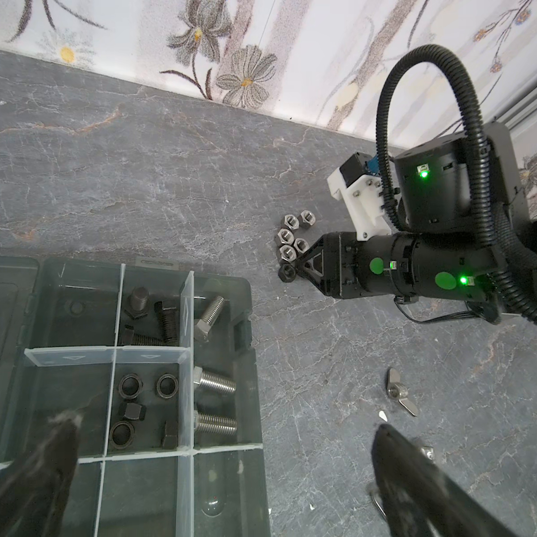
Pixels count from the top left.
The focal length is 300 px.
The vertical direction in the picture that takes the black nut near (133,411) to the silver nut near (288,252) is up.
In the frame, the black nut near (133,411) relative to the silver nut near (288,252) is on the left.
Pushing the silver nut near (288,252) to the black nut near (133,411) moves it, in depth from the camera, closer
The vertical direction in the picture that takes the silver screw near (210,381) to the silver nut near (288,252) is up.
